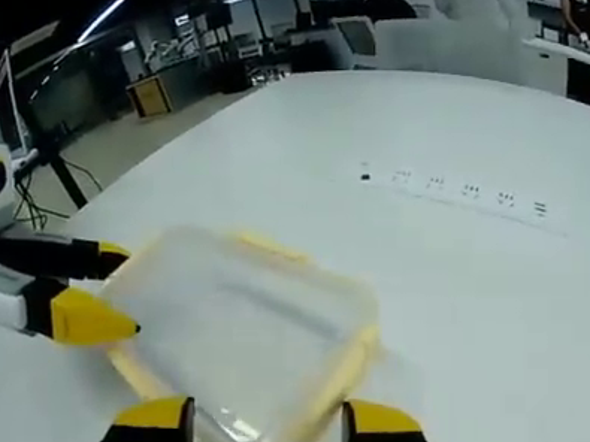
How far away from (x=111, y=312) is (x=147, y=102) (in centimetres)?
477.3

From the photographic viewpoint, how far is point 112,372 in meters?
0.21

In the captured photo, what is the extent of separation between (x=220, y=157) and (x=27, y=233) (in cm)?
36.7

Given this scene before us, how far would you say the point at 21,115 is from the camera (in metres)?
0.43

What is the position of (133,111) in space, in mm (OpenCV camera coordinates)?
(-2791, -2017, 4812)

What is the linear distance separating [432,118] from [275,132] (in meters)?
0.28

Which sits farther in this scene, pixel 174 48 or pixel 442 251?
pixel 174 48

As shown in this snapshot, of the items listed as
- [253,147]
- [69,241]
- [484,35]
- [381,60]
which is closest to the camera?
[69,241]

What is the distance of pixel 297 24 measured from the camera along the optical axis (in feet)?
11.70

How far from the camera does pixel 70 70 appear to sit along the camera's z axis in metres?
3.92

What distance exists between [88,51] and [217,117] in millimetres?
5347

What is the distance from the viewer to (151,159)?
2.025ft

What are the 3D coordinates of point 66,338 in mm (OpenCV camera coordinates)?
(-120, 60, 125)

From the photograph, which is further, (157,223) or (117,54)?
(117,54)

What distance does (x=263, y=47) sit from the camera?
13.369 ft

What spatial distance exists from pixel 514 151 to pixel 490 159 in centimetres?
5.8

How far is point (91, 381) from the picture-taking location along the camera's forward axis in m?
0.20

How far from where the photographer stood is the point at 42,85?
3.64 metres

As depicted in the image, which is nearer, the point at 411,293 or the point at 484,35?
the point at 411,293

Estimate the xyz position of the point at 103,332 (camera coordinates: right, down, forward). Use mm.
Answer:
(-98, 57, 134)

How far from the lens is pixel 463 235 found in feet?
0.87

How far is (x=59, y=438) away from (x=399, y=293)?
0.31 metres

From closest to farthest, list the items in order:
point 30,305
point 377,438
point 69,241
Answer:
1. point 377,438
2. point 30,305
3. point 69,241
